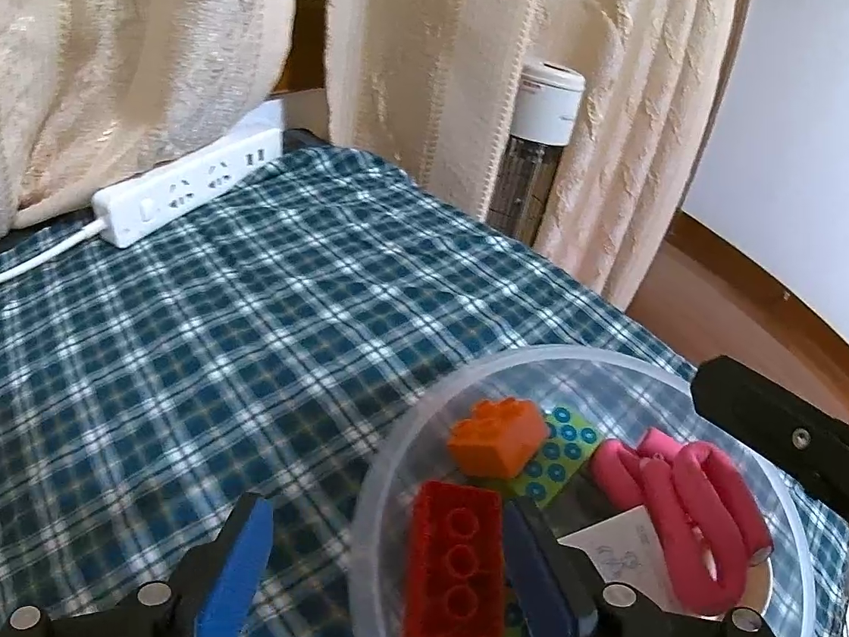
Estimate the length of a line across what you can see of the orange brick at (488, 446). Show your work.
True span ≈ 4.3 cm
Opposite edges: (462, 473), (533, 402)
Span in the image = √((533 − 462)² + (473 − 402)²) = 100 px
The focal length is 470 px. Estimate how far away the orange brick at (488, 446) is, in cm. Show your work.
Depth = focal length × true span / span in the image = 470 × 4.3 / 100 = 20.2 cm
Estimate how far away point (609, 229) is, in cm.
109.7
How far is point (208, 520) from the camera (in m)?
0.186
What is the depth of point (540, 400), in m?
0.243
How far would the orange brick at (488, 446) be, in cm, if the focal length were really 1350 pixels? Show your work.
Depth = focal length × true span / span in the image = 1350 × 4.3 / 100 = 58.0 cm
